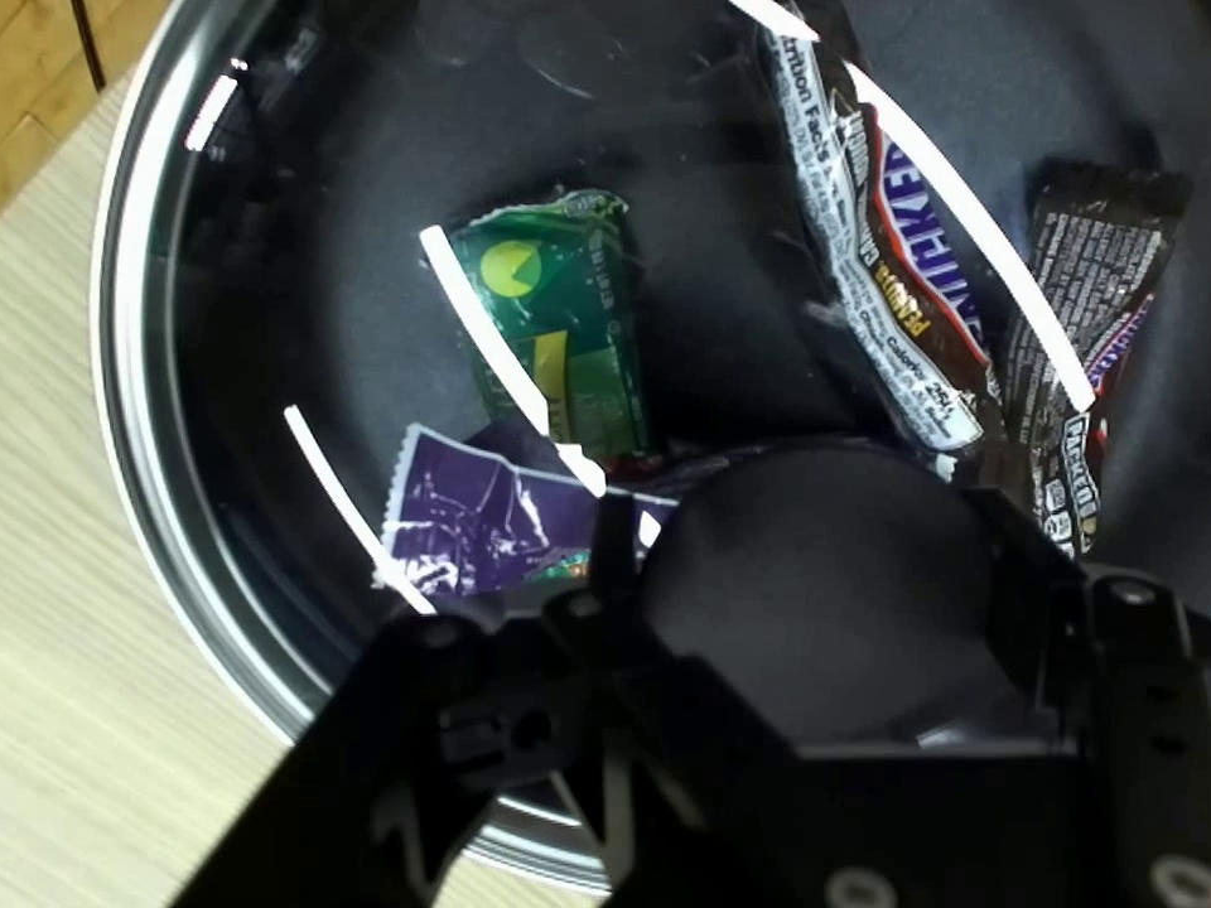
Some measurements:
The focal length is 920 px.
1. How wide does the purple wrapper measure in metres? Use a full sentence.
To grasp the purple wrapper, the gripper must open about 0.041 metres.
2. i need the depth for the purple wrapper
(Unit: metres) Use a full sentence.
Looking through the camera, the purple wrapper is about 0.207 metres away.
